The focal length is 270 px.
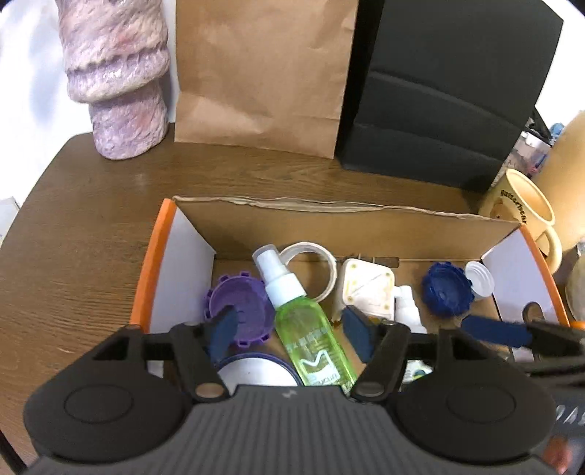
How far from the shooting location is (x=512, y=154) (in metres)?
0.30

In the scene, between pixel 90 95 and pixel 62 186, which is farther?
pixel 62 186

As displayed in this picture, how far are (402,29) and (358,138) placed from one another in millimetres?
140

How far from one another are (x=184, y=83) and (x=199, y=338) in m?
0.32

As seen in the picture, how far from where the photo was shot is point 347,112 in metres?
0.29

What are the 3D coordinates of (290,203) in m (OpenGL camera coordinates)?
(0.000, 0.028, -0.185)

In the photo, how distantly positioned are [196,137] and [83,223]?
0.18 meters

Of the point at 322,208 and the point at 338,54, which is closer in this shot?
the point at 322,208

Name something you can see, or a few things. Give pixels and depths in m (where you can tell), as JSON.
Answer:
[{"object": "pink vase", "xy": [117, 73], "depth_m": 0.197}, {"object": "green spray bottle", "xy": [311, 340], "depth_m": 0.153}, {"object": "orange-rimmed cardboard box", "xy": [157, 255], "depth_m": 0.141}, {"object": "purple cap", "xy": [241, 311]}]

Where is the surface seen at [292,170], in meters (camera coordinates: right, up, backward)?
(0.001, 0.086, -0.310)

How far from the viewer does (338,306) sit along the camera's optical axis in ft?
0.61

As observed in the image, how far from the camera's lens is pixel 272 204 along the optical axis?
0.596 feet

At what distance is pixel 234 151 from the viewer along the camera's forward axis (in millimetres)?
319

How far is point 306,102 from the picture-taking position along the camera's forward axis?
0.28 meters

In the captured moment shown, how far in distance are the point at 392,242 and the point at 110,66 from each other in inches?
12.80

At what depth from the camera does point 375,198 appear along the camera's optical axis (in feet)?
0.99

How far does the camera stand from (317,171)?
316 millimetres
